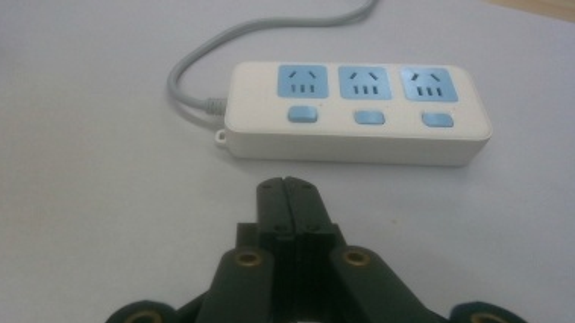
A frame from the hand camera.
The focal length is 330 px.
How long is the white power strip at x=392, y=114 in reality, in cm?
16.4 cm.
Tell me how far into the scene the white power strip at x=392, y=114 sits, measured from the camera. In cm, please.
20.9 cm.
